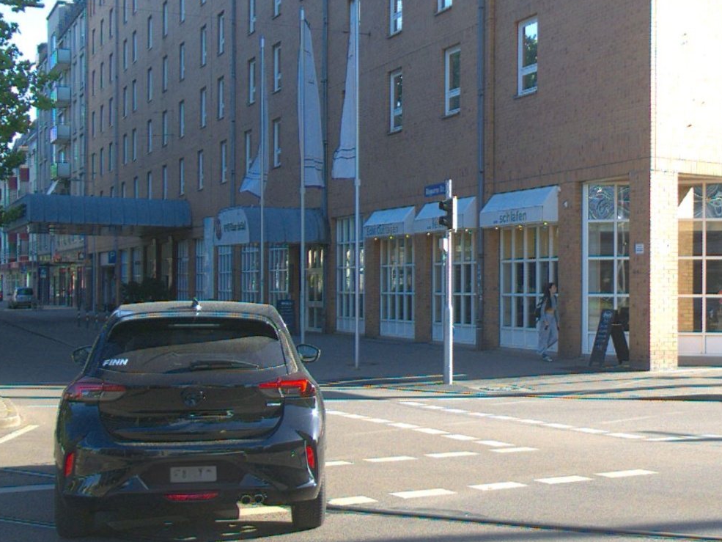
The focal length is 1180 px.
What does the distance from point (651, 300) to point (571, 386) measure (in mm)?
3583

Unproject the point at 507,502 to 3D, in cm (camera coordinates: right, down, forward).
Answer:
(112, 169, 898)

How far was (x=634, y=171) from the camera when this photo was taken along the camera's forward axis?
24.0 meters

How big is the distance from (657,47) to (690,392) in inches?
296

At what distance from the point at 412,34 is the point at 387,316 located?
27.3 ft

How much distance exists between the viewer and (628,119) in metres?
24.2

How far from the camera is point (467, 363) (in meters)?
26.3

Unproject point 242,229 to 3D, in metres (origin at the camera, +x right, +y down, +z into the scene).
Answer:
(-3.97, -1.33, 40.43)

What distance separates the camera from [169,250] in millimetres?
64836

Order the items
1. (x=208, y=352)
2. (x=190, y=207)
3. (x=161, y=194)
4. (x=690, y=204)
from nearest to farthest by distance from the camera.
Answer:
1. (x=208, y=352)
2. (x=690, y=204)
3. (x=190, y=207)
4. (x=161, y=194)

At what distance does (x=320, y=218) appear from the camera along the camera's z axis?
40751 mm

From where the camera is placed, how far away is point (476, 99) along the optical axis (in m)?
30.4

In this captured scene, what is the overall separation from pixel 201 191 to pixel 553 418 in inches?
1718

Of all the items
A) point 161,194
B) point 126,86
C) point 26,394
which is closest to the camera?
point 26,394

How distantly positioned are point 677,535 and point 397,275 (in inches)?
1104

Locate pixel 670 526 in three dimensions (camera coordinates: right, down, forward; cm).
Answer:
(209, 165, 782)

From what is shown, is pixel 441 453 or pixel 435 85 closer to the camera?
pixel 441 453

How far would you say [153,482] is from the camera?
6.87m

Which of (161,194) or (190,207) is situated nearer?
(190,207)

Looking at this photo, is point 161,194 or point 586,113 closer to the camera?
point 586,113

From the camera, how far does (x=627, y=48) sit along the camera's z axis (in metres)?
24.2

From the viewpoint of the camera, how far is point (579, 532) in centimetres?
769

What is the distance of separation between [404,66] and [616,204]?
1090 centimetres
